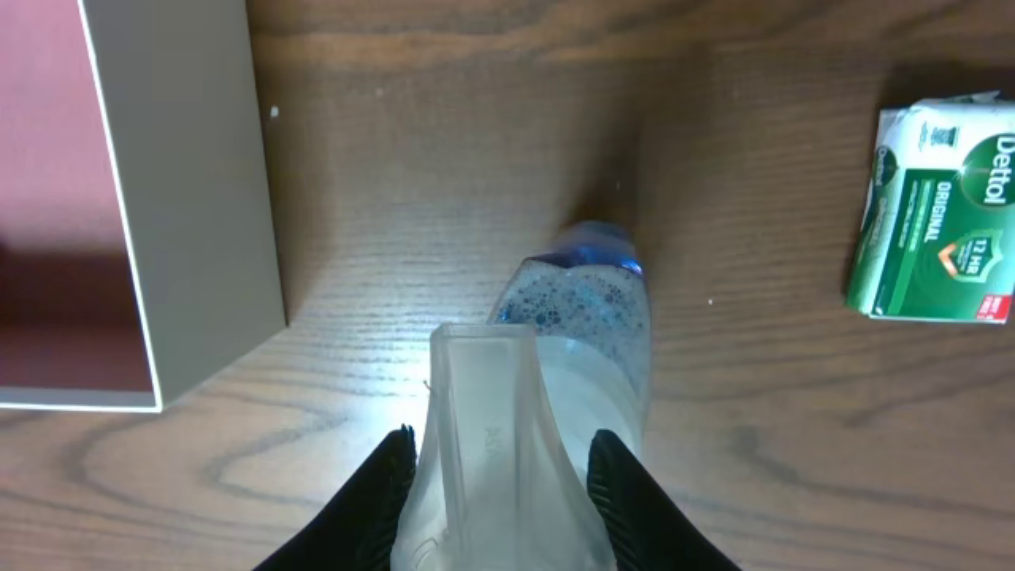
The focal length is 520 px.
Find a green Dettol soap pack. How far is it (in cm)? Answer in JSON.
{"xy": [936, 251], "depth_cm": 20.2}
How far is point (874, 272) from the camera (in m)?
0.21
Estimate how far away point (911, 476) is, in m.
0.26
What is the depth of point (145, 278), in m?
0.18
